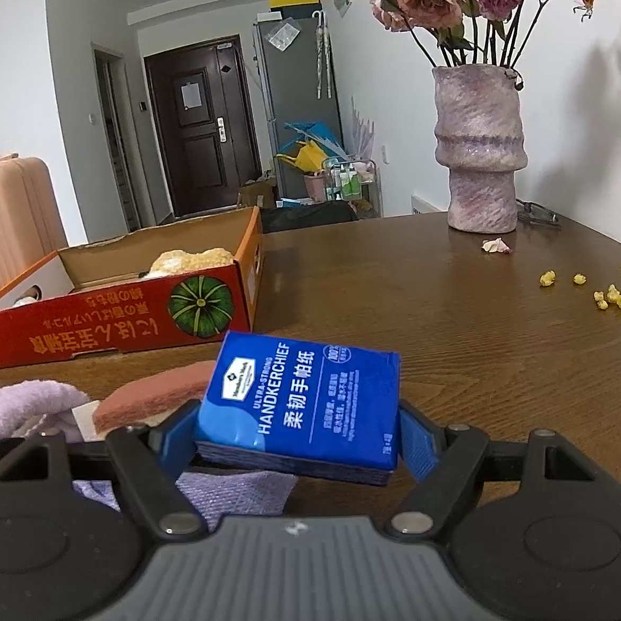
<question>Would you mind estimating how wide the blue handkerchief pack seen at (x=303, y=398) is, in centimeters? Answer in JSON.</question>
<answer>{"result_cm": 6.6}</answer>
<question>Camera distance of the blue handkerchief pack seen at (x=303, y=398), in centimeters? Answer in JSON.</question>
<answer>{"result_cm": 13.0}</answer>
